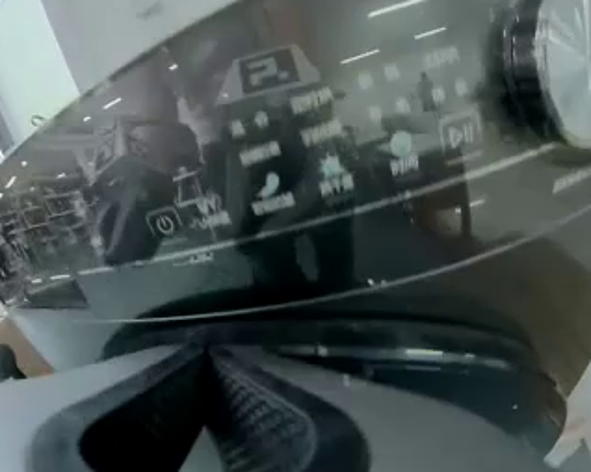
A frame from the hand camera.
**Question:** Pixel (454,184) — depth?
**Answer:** I'd estimate 4.8 inches.

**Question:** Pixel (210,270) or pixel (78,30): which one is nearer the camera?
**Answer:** Pixel (210,270) is nearer.

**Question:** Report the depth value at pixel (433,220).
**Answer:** 5.1 inches.

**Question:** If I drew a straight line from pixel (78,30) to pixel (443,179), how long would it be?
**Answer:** Just about 45.2 inches.

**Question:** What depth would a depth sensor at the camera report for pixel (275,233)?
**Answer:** Approximately 5.2 inches.

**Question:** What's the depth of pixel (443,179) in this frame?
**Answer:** Close to 4.7 inches.

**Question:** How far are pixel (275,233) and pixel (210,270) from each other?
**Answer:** It's about 1.7 inches.

